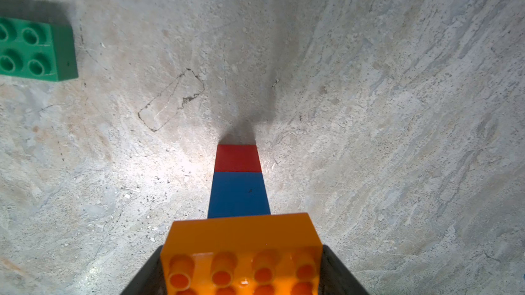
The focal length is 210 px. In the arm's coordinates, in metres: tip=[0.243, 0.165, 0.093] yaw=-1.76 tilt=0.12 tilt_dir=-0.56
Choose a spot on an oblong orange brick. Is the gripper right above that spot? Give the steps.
Oblong orange brick: pixel (241, 273)
Spot straight below the gripper: (241, 258)
Offset right in the image ≈ -0.001 m
Offset up in the image ≈ 0.005 m (measured in the arm's xy plane; from this camera angle, the point appears below the landing spot)
Image right, in the arm's axes = (cos(yaw), sin(yaw)) = (cos(-1.76), sin(-1.76)) = (-0.188, -0.982)
Image up, in the arm's axes = (-sin(yaw), cos(yaw)) = (0.982, -0.188)
Move = offset right × image right + offset up × image up = -0.001 × (-0.188, -0.982) + 0.005 × (0.982, -0.188) = (0.005, 0.000) m
New position = tip + move = (0.243, 0.165) + (0.005, 0.000) = (0.248, 0.165) m
Distance to move = √(0.005² + 0.000²) = 0.005 m
Lined up (within 0.02 m)? 0.005 < 0.02, so yes
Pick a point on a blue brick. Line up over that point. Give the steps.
Blue brick: pixel (239, 194)
Spot straight below the gripper: (241, 258)
Offset right in the image ≈ 0.000 m
Offset up in the image ≈ 0.008 m
Image right, in the arm's axes = (cos(yaw), sin(yaw)) = (cos(-1.76), sin(-1.76)) = (-0.188, -0.982)
Image up, in the arm's axes = (-sin(yaw), cos(yaw)) = (0.982, -0.188)
Move = offset right × image right + offset up × image up = 0.000 × (-0.188, -0.982) + 0.008 × (0.982, -0.188) = (0.008, -0.002) m
New position = tip + move = (0.243, 0.165) + (0.008, -0.002) = (0.251, 0.163) m
Distance to move = √(0.008² + (-0.002)²) = 0.008 m
Lined up before the move (within 0.02 m)? 0.008 < 0.02, so yes
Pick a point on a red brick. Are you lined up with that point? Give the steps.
Red brick: pixel (238, 159)
Spot straight below the gripper: (241, 258)
Offset right in the image ≈ 0.001 m
Offset up in the image ≈ 0.012 m
Image right, in the arm's axes = (cos(yaw), sin(yaw)) = (cos(-1.76), sin(-1.76)) = (-0.188, -0.982)
Image up, in the arm's axes = (-sin(yaw), cos(yaw)) = (0.982, -0.188)
Move = offset right × image right + offset up × image up = 0.001 × (-0.188, -0.982) + 0.012 × (0.982, -0.188) = (0.012, -0.003) m
New position = tip + move = (0.243, 0.165) + (0.012, -0.003) = (0.255, 0.162) m
Distance to move = √(0.012² + (-0.003)²) = 0.012 m
Lined up (within 0.02 m)? 0.012 < 0.02, so yes
